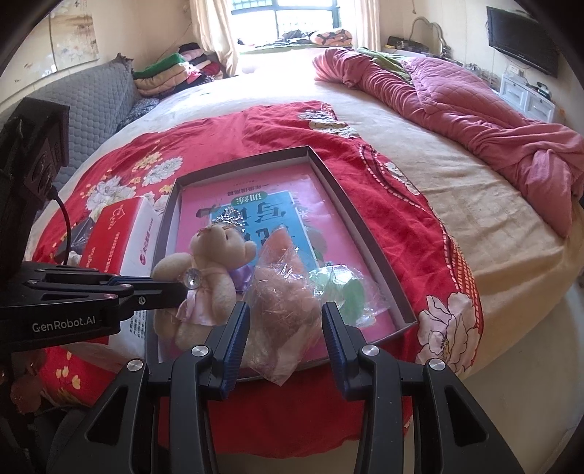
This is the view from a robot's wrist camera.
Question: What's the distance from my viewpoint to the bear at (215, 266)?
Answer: About 15.7 centimeters

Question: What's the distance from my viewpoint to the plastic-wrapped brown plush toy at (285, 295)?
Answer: About 11.5 centimeters

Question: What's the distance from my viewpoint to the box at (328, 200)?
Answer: About 28.9 centimeters

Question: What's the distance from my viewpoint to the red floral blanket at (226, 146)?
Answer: About 44.0 centimeters

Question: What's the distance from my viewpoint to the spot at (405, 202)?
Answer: About 26.4 centimeters

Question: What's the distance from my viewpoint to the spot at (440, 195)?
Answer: About 28.1 centimeters

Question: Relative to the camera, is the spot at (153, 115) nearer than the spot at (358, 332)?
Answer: No

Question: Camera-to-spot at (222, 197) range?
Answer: About 31.5 centimeters

